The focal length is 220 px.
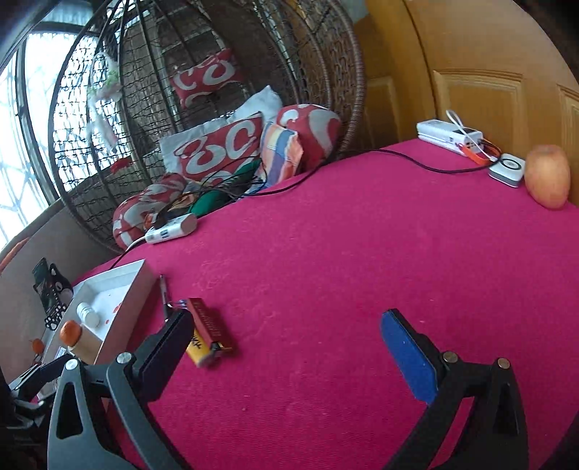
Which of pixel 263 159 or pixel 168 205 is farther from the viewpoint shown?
pixel 263 159

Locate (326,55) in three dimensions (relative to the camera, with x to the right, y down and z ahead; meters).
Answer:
(0.117, -0.566, 0.479)

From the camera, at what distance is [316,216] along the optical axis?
30.1 centimetres

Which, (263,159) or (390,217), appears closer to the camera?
(390,217)

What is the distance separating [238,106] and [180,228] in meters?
0.792

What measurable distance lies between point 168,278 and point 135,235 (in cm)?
27.9

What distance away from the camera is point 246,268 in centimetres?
26.4

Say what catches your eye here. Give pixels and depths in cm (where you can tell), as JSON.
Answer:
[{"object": "white power bank", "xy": [449, 136], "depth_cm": 29.5}, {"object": "apple", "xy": [546, 177]}, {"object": "lighter", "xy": [201, 351], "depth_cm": 17.2}]

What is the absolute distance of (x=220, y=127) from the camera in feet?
2.789

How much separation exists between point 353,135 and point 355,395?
0.451 m

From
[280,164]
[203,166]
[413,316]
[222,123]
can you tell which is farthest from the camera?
[222,123]

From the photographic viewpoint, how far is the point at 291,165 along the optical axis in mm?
427

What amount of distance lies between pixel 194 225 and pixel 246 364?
32.6 cm

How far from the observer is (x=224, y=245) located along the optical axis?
326mm

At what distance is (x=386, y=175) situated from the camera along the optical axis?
31.8 cm

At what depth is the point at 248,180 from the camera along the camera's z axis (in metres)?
0.648

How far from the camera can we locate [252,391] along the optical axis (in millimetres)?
143

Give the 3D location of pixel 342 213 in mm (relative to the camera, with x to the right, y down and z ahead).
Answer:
(72, -41, 283)
